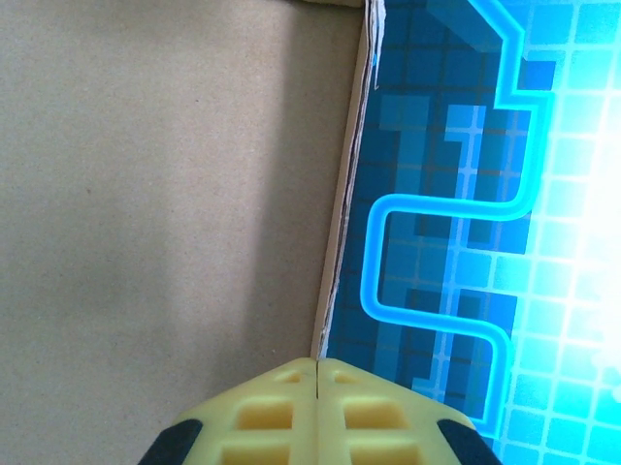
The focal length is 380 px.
Find the depth of the spot at pixel (172, 219). Answer in a sentence. From the viewpoint of this photo, the spot at pixel (172, 219) is 0.155 meters away.
Determine the additional camera distance of the spot at pixel (542, 64) over the spot at pixel (269, 179). Answer in a sentence. The depth gap between the spot at pixel (269, 179) and the farther spot at pixel (542, 64) is 0.185 meters.
What distance is the spot at pixel (537, 42) from the camera at? Answer in a sentence. Relative to the camera, the spot at pixel (537, 42) sits at a depth of 0.334 meters.
The spot at pixel (429, 379) and the spot at pixel (269, 179): distance? Answer in a sentence. Taking depth into account, the spot at pixel (429, 379) and the spot at pixel (269, 179) are 0.325 meters apart.
